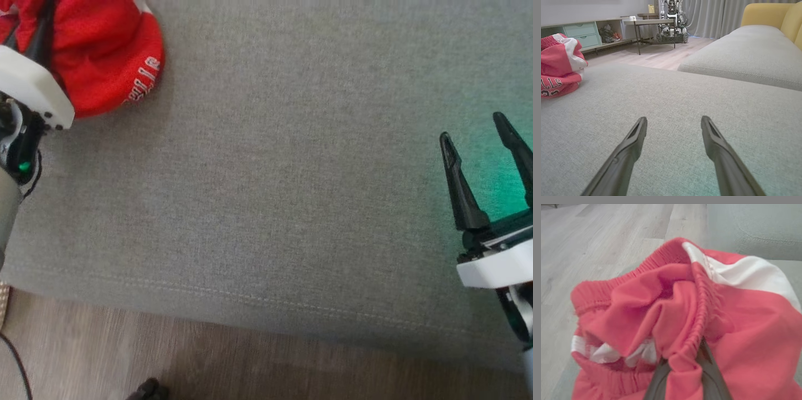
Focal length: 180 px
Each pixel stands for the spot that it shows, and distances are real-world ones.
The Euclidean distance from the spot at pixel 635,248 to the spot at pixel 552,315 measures 58.8cm.
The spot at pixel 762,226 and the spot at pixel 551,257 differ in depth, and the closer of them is the spot at pixel 762,226.
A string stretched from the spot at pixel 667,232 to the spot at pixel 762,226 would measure 86.6cm.
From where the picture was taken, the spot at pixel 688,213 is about 148.8cm away.
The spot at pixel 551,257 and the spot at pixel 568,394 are 111.7cm apart.
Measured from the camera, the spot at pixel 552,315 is 76.1cm away.
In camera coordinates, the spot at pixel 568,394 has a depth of 17.6cm.
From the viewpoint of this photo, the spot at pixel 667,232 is 125.4cm away.
